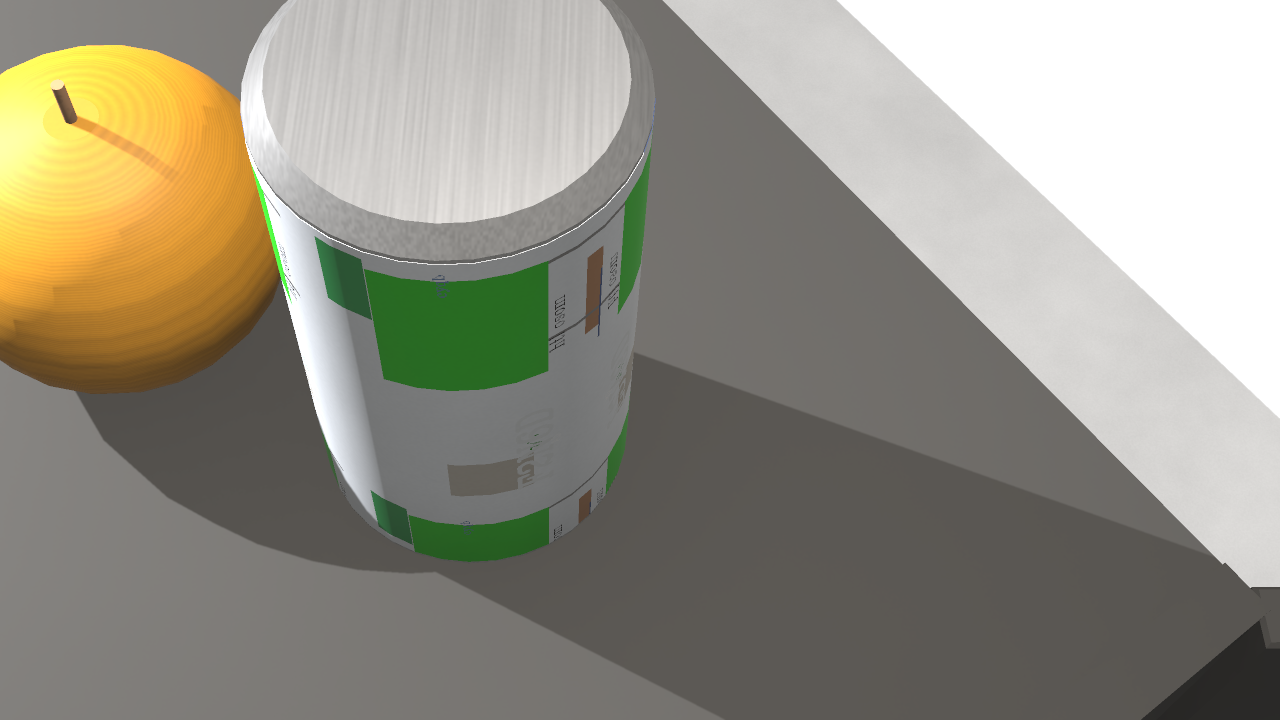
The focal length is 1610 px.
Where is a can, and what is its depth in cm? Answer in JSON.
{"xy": [459, 252], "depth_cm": 24.1}
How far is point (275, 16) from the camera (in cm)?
26.3
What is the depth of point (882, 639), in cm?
34.0
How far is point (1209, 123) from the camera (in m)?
0.73
